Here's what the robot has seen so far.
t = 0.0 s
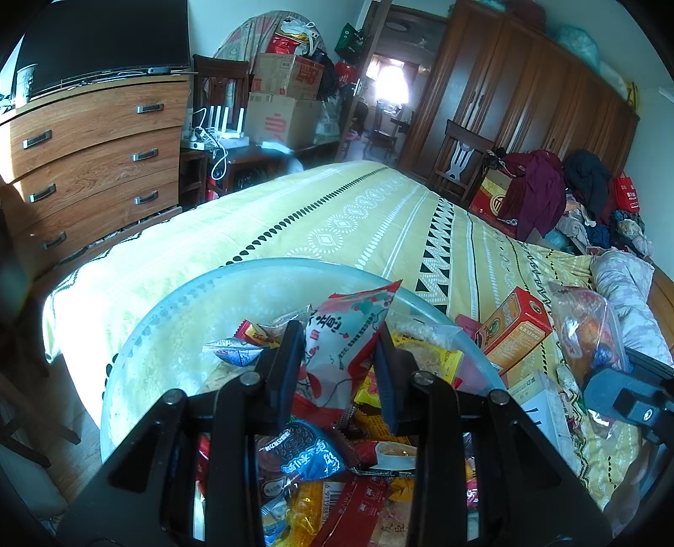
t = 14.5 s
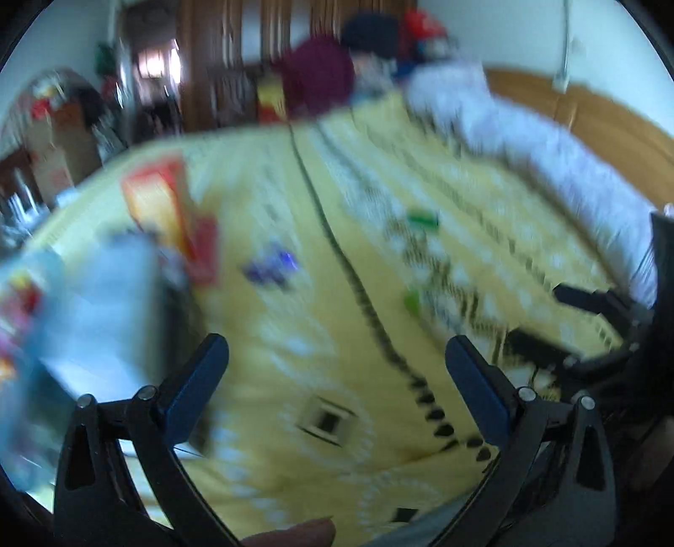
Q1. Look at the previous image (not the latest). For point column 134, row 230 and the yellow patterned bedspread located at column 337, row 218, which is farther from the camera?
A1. point column 134, row 230

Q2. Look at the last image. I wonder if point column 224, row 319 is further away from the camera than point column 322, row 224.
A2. no

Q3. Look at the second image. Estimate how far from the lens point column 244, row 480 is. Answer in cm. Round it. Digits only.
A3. 15

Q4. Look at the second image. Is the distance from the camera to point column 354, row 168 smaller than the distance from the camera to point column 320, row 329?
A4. no

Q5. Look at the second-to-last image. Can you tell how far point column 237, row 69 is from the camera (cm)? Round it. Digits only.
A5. 111

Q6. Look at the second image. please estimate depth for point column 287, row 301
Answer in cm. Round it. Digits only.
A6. 32

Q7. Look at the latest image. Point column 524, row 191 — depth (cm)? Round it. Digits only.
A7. 54

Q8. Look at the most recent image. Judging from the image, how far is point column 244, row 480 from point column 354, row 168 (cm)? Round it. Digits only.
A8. 69

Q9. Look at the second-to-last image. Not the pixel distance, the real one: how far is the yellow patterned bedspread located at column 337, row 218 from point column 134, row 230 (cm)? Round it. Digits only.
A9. 82

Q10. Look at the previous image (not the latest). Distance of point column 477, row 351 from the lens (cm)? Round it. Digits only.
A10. 24

